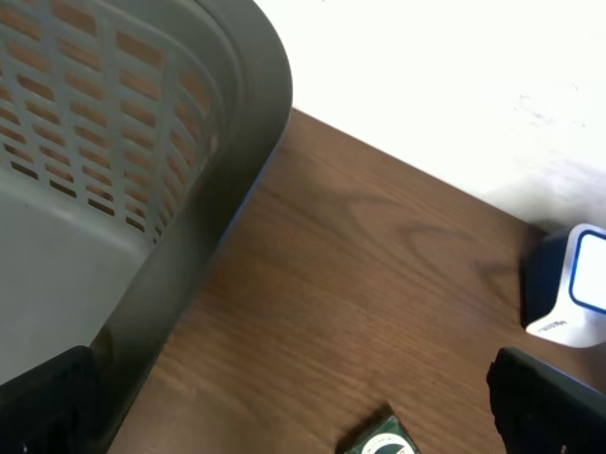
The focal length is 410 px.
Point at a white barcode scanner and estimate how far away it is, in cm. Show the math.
Location: (578, 269)
Endpoints: (568, 346), (586, 225)
Span in pixels = √((586 − 568)² + (346 − 225)²) = 122 px
Physical span ≈ 14.2 cm
Depth = focal length × physical span ÷ span in pixels = 410 × 14.2 ÷ 122 = 47.7 cm
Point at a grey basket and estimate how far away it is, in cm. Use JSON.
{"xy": [85, 115], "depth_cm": 25.8}
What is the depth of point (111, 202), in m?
0.342
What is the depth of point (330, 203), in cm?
48.0
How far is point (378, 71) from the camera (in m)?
0.441
